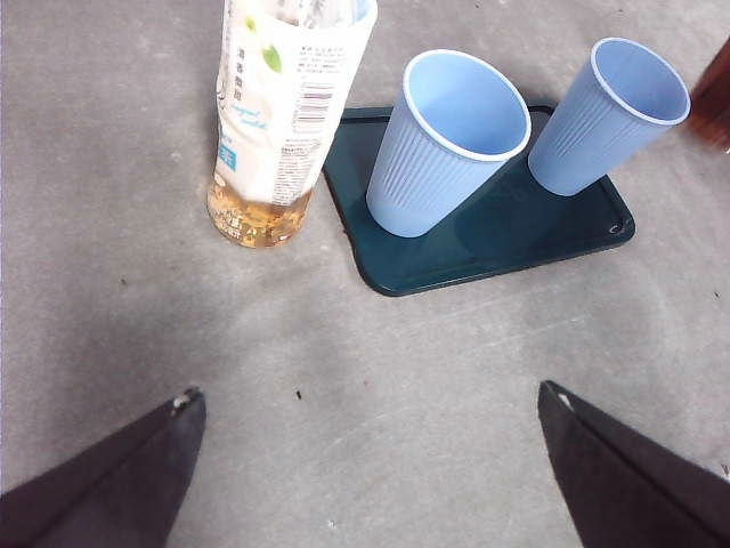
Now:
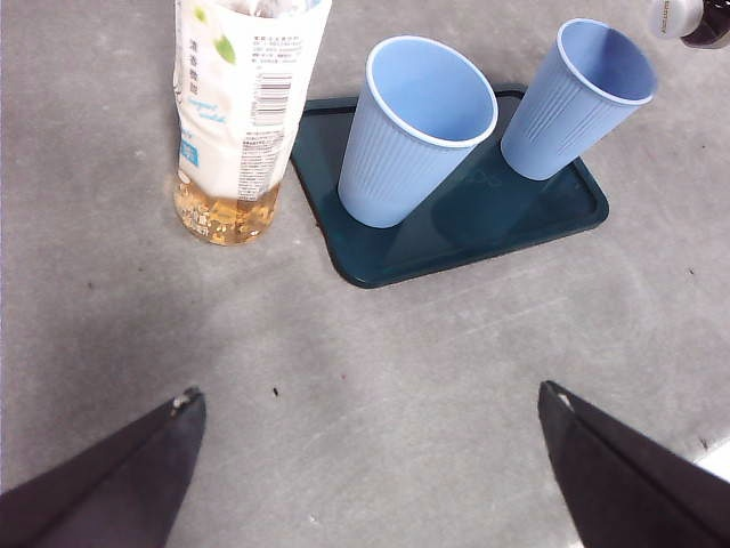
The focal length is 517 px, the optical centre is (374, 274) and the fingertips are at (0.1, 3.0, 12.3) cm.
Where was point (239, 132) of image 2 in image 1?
[279, 139]
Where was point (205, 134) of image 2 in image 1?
[245, 139]
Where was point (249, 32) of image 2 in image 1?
[296, 42]
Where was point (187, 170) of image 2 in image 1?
[224, 173]
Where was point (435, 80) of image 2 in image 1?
[469, 93]
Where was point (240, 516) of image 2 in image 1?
[260, 517]
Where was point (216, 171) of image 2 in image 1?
[252, 176]
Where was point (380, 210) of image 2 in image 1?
[407, 220]
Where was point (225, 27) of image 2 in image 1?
[273, 37]
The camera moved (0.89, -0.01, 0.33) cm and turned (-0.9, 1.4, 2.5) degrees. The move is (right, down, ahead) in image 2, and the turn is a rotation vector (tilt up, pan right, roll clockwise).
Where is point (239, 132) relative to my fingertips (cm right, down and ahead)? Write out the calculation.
Match in image 1: (279, 139)
Lens distortion: small
Corrected for the turn = (279, 139) rotated by (0.9, -1.4, -2.5) degrees = (259, 134)
Disparity in x = 259 - 239 = 20 px
Pixels from centre = 259 - 374 = -115 px
Depth = (focal length * move right - pixels from centre * move ahead) / disparity = (517 * 0.89 - (-115) * 0.33) / 20 = (460.13 - (-37.95)) / 20 = 498.08 / 20 = 24.9 cm
Right of the camera = (x - centre x) * depth / focal length = (239 - 374) * 24.9 / 517 = -6.5 cm
Down from the camera = (y - centre y) * depth / focal length = (132 - 274) * 24.9 / 517 = -6.8 cm
Offset = (right, down, depth) - fingertips = (-6.5, -6.8, 24.9) - (0.1, 3.0, 12.3) = (-6.6, -9.8, 12.6) cm
Between the fingers? no
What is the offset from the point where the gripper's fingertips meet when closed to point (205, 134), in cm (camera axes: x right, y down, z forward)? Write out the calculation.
Match in image 1: (245, 139)
Lens distortion: small
Corrected for the turn = (245, 139) rotated by (0.9, -1.4, -2.5) degrees = (225, 135)
Disparity in x = 225 - 205 = 20 px
Pixels from centre = 225 - 374 = -149 px
Depth = (focal length * move right - pixels from centre * move ahead) / disparity = (517 * 0.89 - (-149) * 0.33) / 20 = (460.13 - (-49.17)) / 20 = 509.3 / 20 = 25.5 cm
Right of the camera = (x - centre x) * depth / focal length = (205 - 374) * 25.5 / 517 = -8.3 cm
Down from the camera = (y - centre y) * depth / focal length = (134 - 274) * 25.5 / 517 = -6.9 cm
Offset = (right, down, depth) - fingertips = (-8.3, -6.9, 25.5) - (0.1, 3.0, 12.3) = (-8.4, -9.9, 13.2) cm
Between the fingers? no
